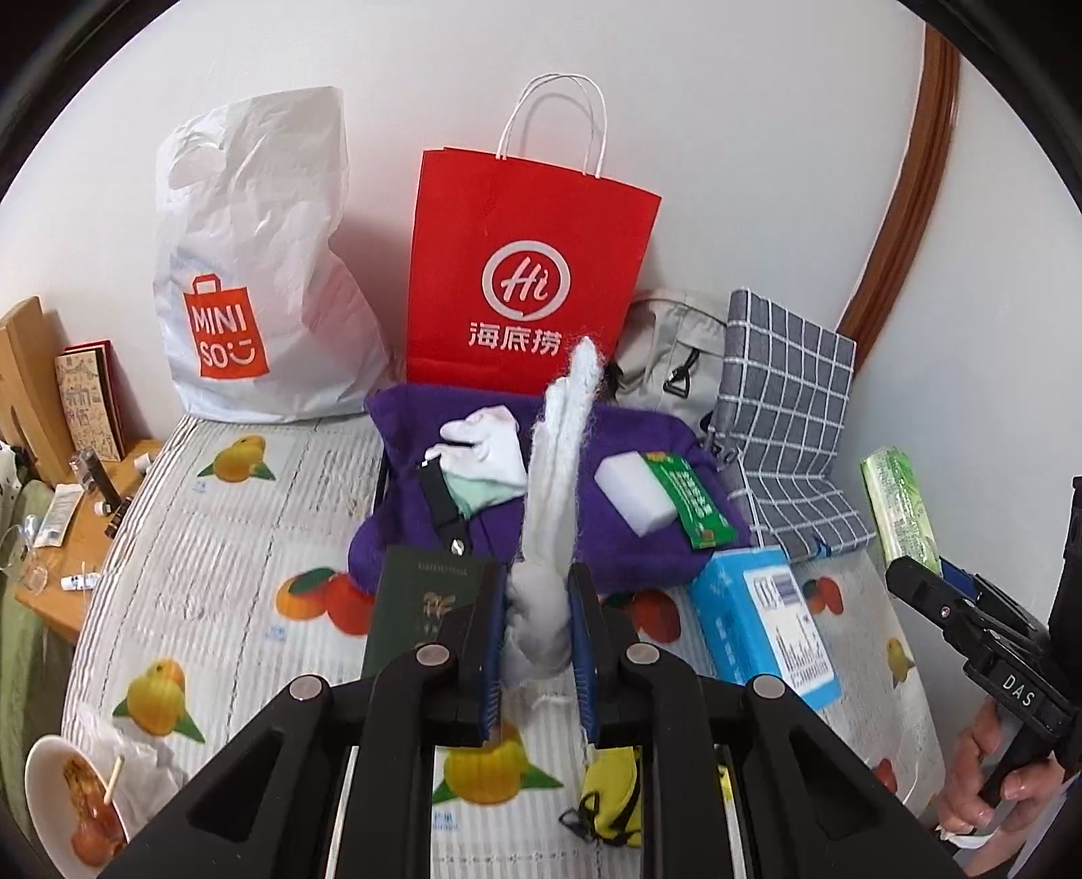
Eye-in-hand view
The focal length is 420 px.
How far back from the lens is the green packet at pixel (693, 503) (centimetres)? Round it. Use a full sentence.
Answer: The green packet at pixel (693, 503) sits 37 cm from the camera.
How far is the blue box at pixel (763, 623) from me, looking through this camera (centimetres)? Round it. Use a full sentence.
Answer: The range from the camera to the blue box at pixel (763, 623) is 27 cm.
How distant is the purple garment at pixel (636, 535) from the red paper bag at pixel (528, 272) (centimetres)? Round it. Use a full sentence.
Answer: The red paper bag at pixel (528, 272) and the purple garment at pixel (636, 535) are 27 cm apart.
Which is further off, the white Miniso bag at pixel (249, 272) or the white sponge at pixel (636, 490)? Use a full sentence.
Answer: Out of the white Miniso bag at pixel (249, 272) and the white sponge at pixel (636, 490), the one further from the camera is the white sponge.
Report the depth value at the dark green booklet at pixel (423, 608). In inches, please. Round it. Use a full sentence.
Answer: Looking through the camera, the dark green booklet at pixel (423, 608) is about 9 in away.
